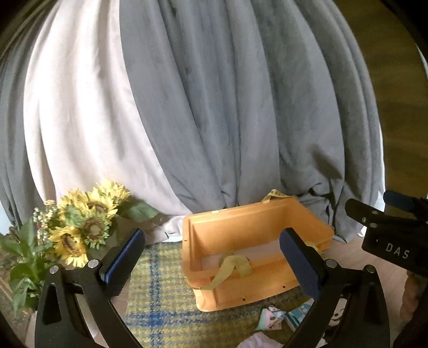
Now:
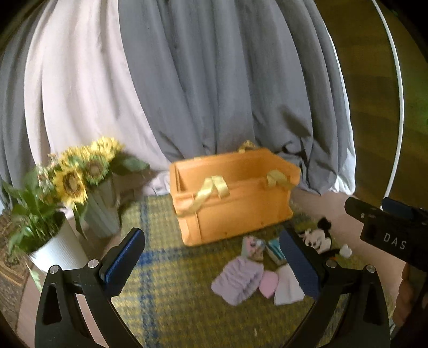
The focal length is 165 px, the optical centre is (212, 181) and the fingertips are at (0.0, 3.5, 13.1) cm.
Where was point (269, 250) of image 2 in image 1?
[288, 320]
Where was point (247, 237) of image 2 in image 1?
[266, 309]
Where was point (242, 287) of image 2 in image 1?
out of view
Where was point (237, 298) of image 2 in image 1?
out of view
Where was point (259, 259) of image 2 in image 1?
[278, 328]
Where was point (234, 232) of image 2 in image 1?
[254, 299]
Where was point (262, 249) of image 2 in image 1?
[281, 320]
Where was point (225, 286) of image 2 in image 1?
out of view
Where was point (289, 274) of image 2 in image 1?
out of view
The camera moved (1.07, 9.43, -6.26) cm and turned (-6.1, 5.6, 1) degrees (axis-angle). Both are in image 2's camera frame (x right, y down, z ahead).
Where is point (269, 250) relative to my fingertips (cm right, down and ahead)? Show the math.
Match in image 1: (288, 320)
Lens distortion: too large to triangulate
Estimated depth: about 30.1 cm
Right of the camera: about 11.7 cm
Down from the camera: about 14.1 cm
Offset = (right, down, depth) - fingertips = (11.7, 14.1, 30.1) - (0.0, 3.5, 13.1) = (11.7, 10.6, 17.0) cm
Between the fingers? no
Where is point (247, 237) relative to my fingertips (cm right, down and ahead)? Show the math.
Match in image 1: (266, 309)
Lens distortion: too large to triangulate
Estimated depth: about 31.8 cm
Right of the camera: about 7.1 cm
Down from the camera: about 11.4 cm
Offset = (right, down, depth) - fingertips = (7.1, 11.4, 31.8) - (0.0, 3.5, 13.1) = (7.1, 7.9, 18.7) cm
Between the fingers? no
